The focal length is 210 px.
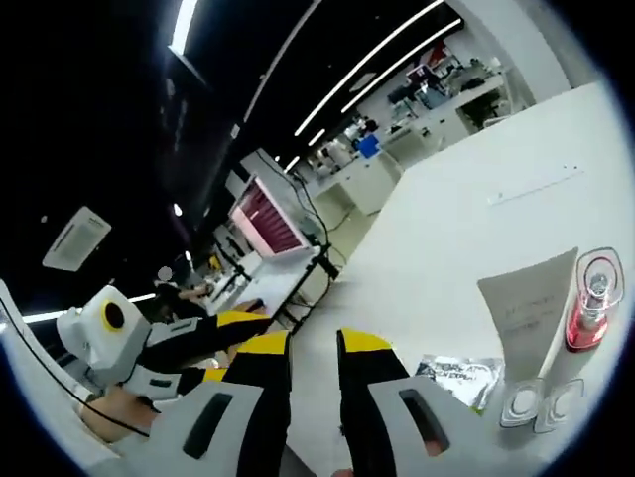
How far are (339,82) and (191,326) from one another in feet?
17.64

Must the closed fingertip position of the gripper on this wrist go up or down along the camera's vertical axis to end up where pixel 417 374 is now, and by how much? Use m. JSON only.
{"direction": "down", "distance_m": 0.127}

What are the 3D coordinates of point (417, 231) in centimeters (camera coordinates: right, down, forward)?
(27.6, -2.3, 51.5)

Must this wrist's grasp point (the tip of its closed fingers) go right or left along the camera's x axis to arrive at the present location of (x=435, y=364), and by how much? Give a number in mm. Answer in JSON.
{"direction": "right", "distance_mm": 151}

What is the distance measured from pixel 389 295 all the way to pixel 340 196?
3481 mm

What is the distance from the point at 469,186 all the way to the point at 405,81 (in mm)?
5103

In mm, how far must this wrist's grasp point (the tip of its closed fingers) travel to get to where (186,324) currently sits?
143

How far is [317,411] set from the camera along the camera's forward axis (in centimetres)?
26.6

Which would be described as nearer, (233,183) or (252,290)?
(252,290)

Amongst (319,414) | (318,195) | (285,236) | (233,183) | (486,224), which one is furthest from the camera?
(233,183)

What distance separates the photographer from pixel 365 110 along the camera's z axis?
469.9 centimetres

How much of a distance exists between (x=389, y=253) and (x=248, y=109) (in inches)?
139.68

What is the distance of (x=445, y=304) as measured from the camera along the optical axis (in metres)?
0.28

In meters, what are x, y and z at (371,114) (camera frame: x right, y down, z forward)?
(1.515, -3.275, 4.678)

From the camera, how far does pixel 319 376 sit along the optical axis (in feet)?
1.13

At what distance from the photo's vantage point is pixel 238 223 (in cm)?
73.0

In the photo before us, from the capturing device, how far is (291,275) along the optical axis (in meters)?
0.52

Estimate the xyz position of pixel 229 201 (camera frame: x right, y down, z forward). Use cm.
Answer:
(-201.3, -92.4, 471.5)

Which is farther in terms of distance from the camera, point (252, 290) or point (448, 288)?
point (252, 290)

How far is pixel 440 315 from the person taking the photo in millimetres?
273

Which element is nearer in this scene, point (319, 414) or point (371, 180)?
point (319, 414)

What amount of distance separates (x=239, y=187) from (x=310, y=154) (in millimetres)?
1958

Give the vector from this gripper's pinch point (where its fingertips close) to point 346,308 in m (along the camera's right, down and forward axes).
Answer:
(0.067, 0.108, 0.351)

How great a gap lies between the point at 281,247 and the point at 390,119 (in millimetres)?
5312

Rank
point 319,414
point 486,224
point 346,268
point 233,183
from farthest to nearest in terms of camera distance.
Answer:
point 233,183, point 346,268, point 486,224, point 319,414

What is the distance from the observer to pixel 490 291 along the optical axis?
7.6 centimetres

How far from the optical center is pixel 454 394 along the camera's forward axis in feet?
0.50
